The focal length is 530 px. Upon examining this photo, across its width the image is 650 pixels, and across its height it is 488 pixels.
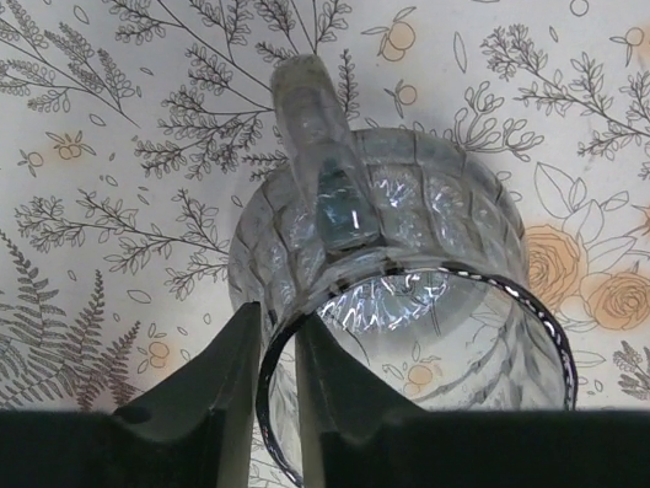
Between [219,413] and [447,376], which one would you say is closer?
[219,413]

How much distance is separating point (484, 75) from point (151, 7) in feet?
0.394

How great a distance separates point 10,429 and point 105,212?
0.188 meters

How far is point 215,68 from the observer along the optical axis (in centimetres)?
18.8

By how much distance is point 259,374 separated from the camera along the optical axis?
0.126 m

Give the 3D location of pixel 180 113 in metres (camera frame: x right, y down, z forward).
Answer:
(-0.054, -0.048, 0.193)

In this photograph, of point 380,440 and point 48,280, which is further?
point 48,280

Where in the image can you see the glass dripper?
(401, 240)

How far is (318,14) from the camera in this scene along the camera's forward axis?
0.183 metres

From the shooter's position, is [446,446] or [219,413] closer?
[446,446]

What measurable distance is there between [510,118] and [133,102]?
13.9cm

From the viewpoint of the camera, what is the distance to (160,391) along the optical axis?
83 mm

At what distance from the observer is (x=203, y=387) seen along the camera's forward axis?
0.084 metres

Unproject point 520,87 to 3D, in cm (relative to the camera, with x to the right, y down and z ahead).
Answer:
(7.0, -5.6, 19.5)

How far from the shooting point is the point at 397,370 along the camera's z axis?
23.5cm

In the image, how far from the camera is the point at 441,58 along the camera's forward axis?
19.0cm

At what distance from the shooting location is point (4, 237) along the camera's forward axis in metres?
0.208

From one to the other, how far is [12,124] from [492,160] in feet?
0.598
